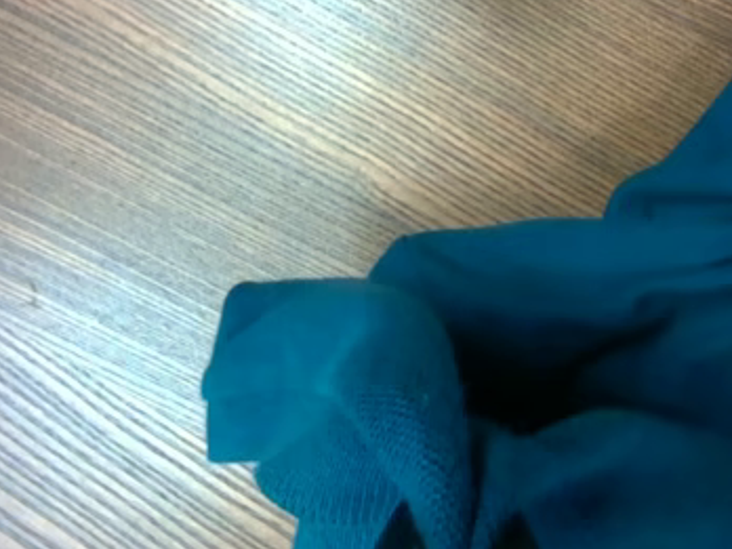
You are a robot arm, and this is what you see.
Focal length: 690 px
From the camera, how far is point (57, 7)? approx. 26.5 cm
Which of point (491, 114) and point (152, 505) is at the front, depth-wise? point (491, 114)
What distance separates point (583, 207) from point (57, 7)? approx. 20.1 cm
